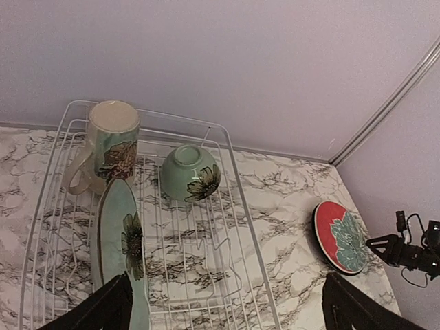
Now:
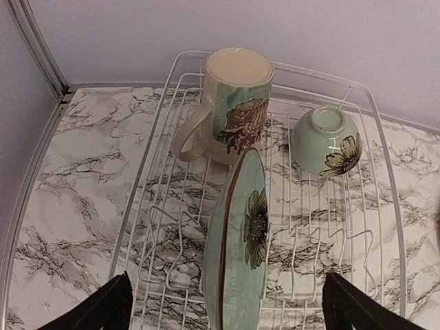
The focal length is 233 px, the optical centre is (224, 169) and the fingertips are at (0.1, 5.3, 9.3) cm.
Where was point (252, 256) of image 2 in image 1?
[134, 269]
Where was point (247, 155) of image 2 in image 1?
[114, 182]
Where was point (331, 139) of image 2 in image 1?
[192, 171]
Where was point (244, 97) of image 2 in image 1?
[116, 141]
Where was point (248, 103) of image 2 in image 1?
[119, 145]
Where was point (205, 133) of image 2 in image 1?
[89, 171]
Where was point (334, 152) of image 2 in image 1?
[194, 181]
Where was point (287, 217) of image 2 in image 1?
[161, 238]
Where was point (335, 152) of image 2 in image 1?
[194, 181]
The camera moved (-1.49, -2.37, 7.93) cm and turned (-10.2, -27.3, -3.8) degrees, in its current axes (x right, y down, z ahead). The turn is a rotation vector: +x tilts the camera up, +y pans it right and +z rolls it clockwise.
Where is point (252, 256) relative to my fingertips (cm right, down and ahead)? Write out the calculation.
Match in image 1: (134, 269)
Lens distortion: too large to triangulate
Estimated depth: about 26.9 cm
Right of the camera: about 3.5 cm
Down from the camera: about 10.6 cm
Offset = (right, down, depth) - fingertips = (3.5, 10.6, 26.9) - (0.1, 5.3, 9.3) = (3.4, 5.3, 17.6) cm
Between the fingers? no
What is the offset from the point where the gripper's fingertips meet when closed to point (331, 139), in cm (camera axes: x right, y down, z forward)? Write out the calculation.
Match in image 1: (192, 171)
Lens distortion: too large to triangulate
Estimated depth: about 29.0 cm
Right of the camera: about 14.5 cm
Down from the camera: about -4.0 cm
Offset = (right, down, depth) - fingertips = (14.5, -4.0, 29.0) - (0.1, 5.3, 9.3) = (14.4, -9.3, 19.7) cm
Between the fingers? no
